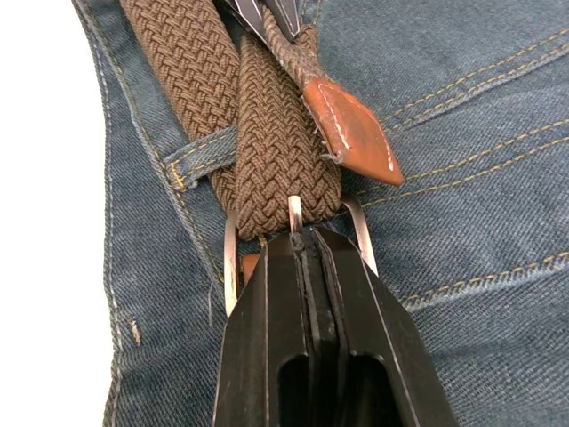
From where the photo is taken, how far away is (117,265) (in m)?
0.103

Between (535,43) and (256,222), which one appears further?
(535,43)

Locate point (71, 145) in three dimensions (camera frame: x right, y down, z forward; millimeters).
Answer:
(-80, -24, 130)

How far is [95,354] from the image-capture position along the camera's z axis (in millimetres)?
98

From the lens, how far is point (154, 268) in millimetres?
102

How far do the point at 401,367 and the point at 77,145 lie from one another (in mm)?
131

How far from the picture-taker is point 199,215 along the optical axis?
107mm

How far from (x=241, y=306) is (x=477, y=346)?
6.1 centimetres

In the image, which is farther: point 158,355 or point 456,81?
point 456,81

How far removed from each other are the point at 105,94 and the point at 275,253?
107mm

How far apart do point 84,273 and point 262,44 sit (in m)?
0.094

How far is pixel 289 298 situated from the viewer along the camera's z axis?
0.209 ft

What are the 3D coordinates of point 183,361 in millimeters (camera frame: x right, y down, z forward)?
(-26, 39, 89)

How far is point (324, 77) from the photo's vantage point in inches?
3.93

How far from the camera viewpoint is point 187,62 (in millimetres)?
119

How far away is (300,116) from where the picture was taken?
10.4cm

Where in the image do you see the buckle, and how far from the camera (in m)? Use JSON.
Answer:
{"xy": [293, 215], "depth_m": 0.093}
